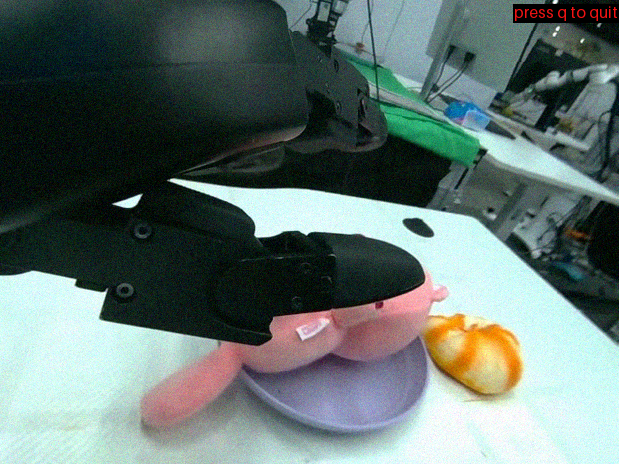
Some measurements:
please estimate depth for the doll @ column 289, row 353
0.266 metres
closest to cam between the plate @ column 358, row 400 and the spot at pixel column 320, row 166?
The plate @ column 358, row 400
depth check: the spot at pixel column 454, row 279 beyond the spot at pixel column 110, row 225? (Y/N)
Y
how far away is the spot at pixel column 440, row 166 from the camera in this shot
1.046 metres
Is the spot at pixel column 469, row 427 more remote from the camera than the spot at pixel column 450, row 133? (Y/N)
N
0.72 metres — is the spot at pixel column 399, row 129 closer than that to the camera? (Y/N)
N
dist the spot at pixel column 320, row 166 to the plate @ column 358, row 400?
0.714 metres
